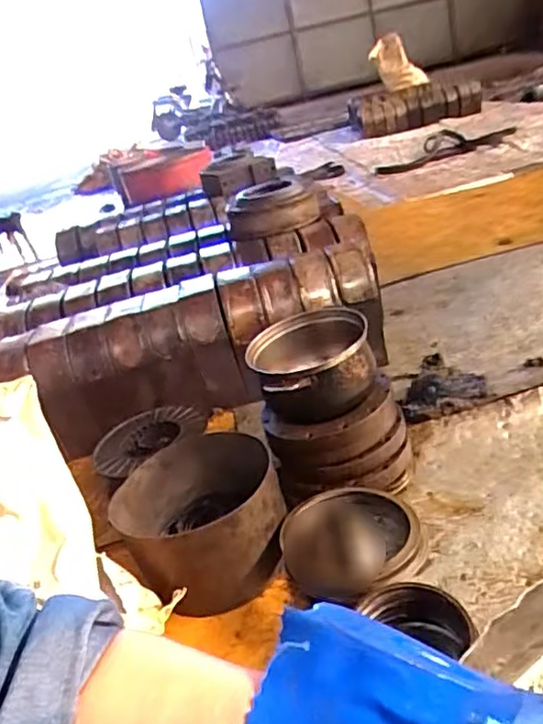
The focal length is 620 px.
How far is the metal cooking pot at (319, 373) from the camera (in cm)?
110.3
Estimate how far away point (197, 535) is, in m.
0.933
